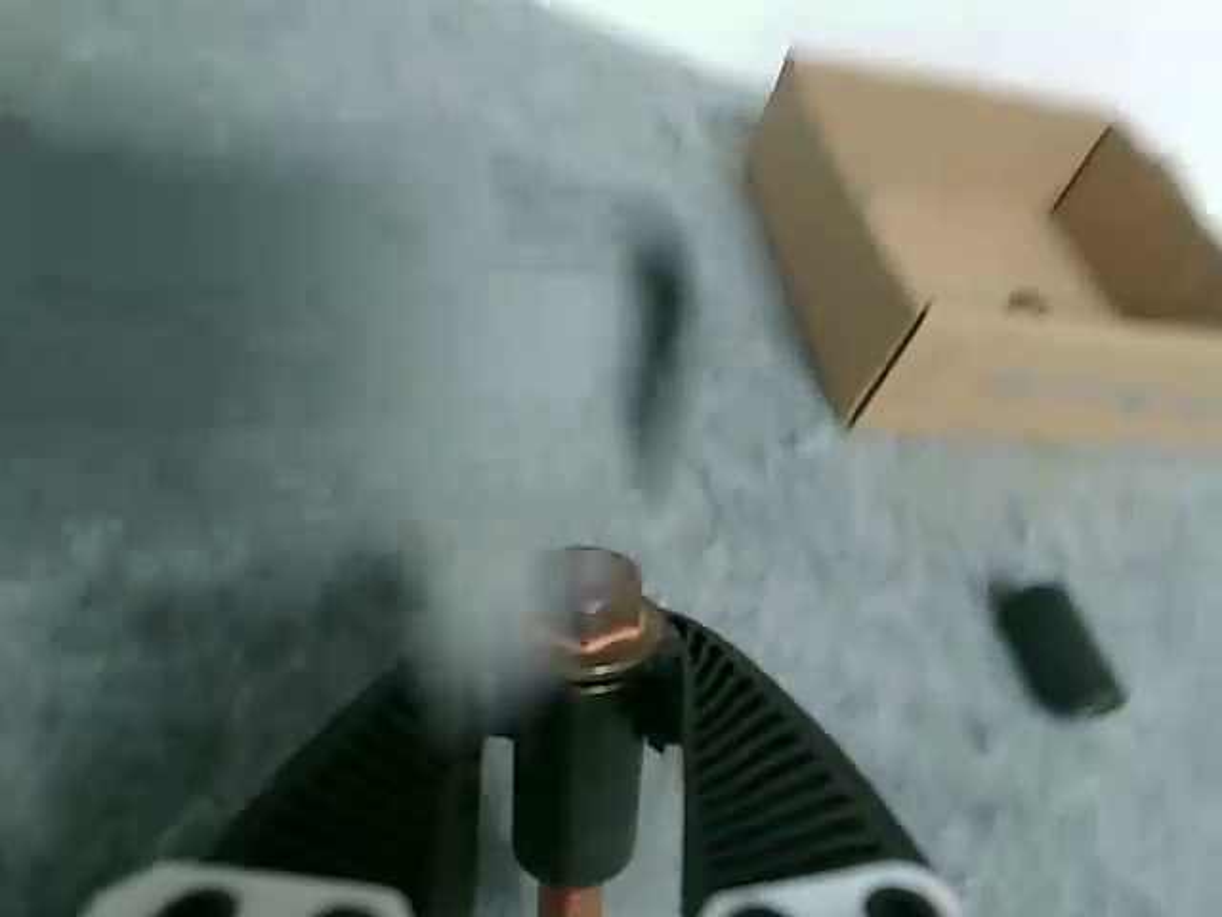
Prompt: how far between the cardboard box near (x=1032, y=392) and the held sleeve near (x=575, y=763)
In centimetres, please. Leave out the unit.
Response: 21.4

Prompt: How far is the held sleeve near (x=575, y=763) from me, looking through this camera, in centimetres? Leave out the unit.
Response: 11.1

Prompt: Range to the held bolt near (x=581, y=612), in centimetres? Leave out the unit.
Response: 10.9

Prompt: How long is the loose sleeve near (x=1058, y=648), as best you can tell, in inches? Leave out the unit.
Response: 1.4

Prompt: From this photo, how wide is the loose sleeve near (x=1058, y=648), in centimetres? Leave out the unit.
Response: 2.0

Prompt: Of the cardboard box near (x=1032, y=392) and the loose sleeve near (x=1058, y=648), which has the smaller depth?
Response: loose sleeve

